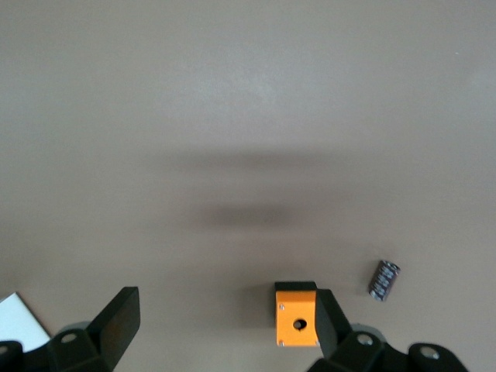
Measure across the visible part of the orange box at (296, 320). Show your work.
True size ≈ 8.8 cm
Edges: (296, 290), (296, 346)
Size in the image = 346 − 290 = 56 px
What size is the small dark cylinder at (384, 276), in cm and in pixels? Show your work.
True size ≈ 6.7 cm
Edges: (374, 298), (391, 263)
Size in the image = √((391 − 374)² + (298 − 263)²) = 39 px
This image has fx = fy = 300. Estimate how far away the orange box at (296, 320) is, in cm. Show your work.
Depth = focal length × true size ÷ size in the image = 300 × 8.8 ÷ 56 = 47.1 cm
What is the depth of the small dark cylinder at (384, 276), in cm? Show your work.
Depth = focal length × true size ÷ size in the image = 300 × 6.7 ÷ 39 = 51.5 cm
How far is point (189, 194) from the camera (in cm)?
48.6
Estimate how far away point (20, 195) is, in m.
0.487
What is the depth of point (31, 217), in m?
0.496
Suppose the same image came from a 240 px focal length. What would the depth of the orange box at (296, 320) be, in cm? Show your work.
Depth = focal length × true size ÷ size in the image = 240 × 8.8 ÷ 56 = 37.7 cm
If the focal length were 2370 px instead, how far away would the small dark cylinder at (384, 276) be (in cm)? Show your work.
Depth = focal length × true size ÷ size in the image = 2370 × 6.7 ÷ 39 = 407.2 cm
